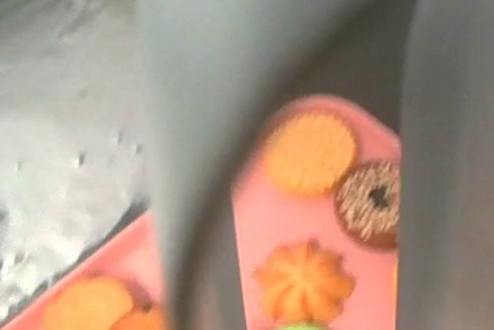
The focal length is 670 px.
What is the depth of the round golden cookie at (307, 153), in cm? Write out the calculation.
True size ≈ 4.9 cm
Endpoints: (280, 188), (337, 116)
Size in the image = √((337 − 280)² + (188 − 116)²) = 92 px
Distance from the camera = focal length × true size / size in the image = 670 × 4.9 / 92 = 35.7 cm
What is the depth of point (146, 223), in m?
0.33
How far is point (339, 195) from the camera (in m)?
0.32
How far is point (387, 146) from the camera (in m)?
0.35
